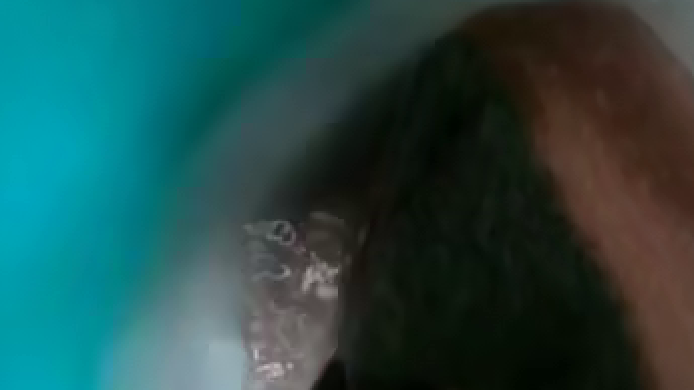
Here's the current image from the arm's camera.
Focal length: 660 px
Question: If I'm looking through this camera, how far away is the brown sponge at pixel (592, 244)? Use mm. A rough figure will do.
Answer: approximately 72 millimeters

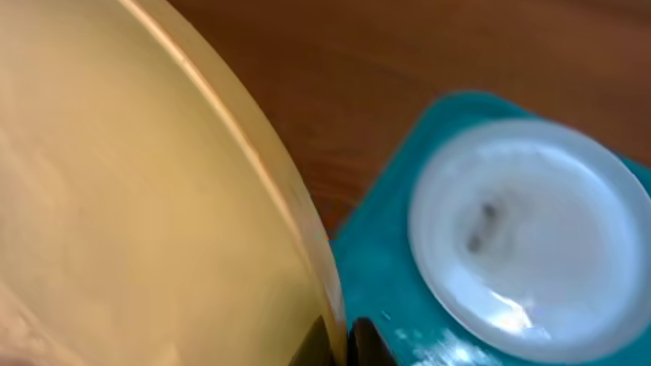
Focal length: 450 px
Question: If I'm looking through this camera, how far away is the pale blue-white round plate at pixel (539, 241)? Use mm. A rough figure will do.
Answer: approximately 338 millimeters

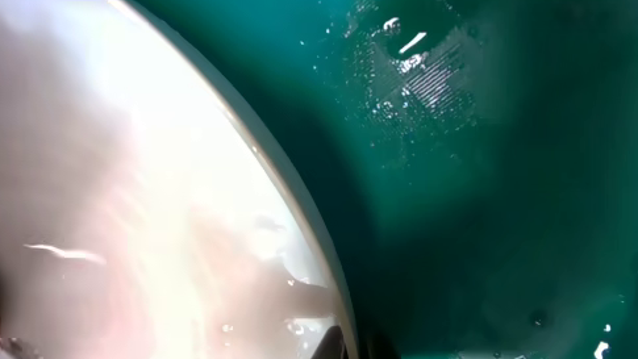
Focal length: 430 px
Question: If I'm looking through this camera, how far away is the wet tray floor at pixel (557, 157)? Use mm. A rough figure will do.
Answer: approximately 71 millimeters

